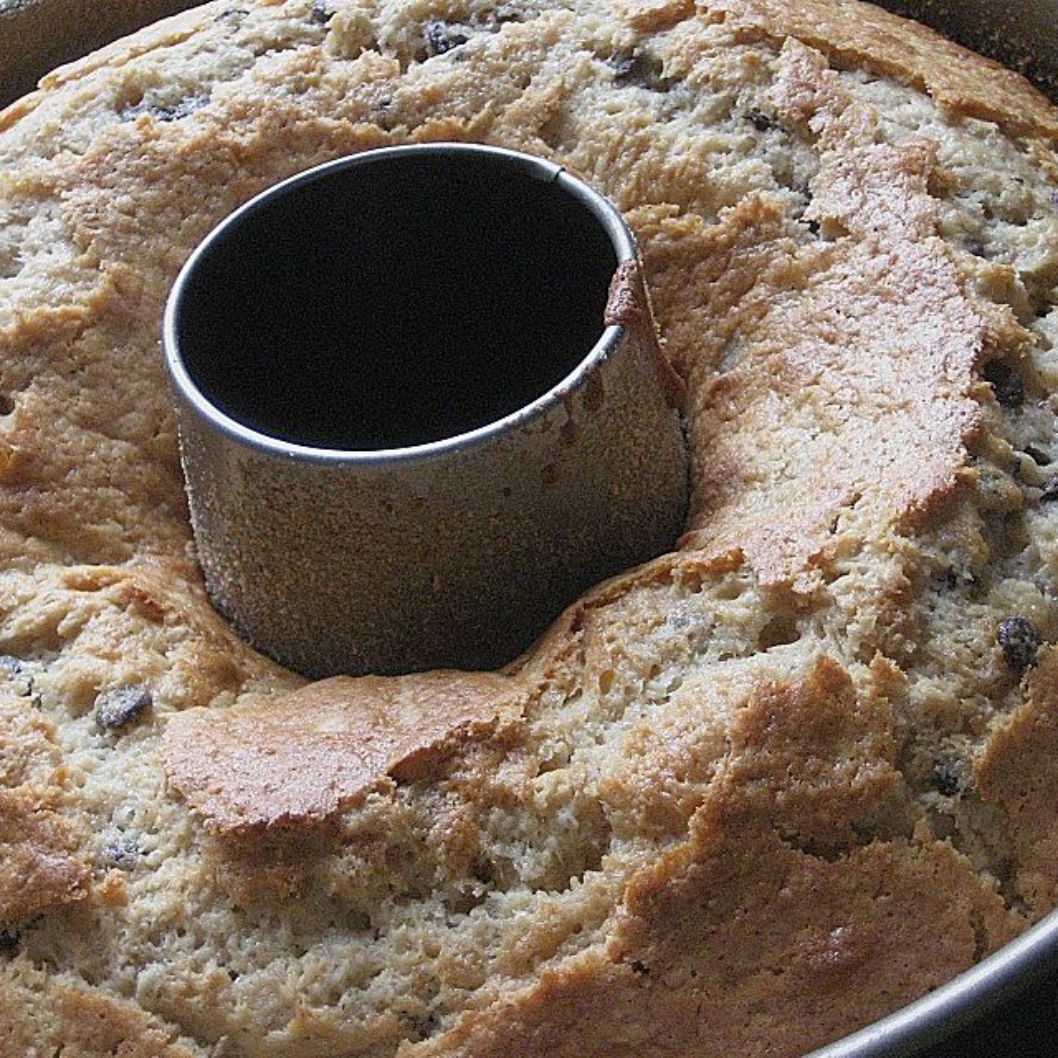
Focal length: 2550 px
What distance separates the bundt pan center tube seen at (x=419, y=407) from the camera? Roughly is fine.
=> roughly 40 centimeters
For this image, determine the depth of the spot at (x=632, y=453). Roughly is fine.
=> roughly 36 centimeters
What depth does the camera see the spot at (x=1040, y=463) at? Roughly is fine.
=> roughly 36 centimeters
distance camera the spot at (x=463, y=604)
Roughly is fine.
=> roughly 36 centimeters
